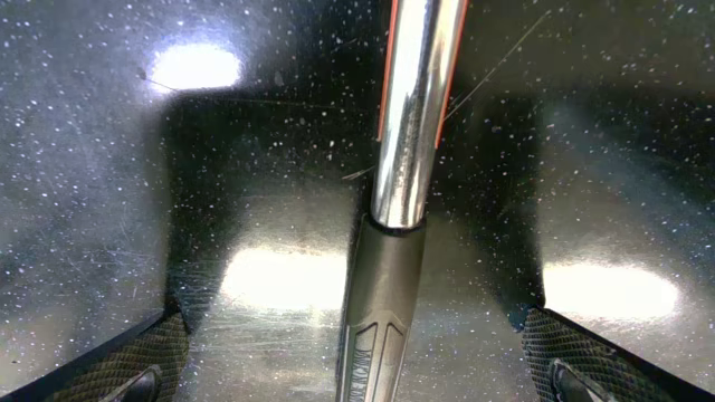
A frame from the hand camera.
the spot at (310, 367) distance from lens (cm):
10.9
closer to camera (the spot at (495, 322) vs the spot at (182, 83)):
spot at (182, 83)
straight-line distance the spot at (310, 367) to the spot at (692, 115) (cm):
10.9
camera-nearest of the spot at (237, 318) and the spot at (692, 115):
spot at (692, 115)
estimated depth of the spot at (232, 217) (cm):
8.0
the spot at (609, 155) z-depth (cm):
7.3
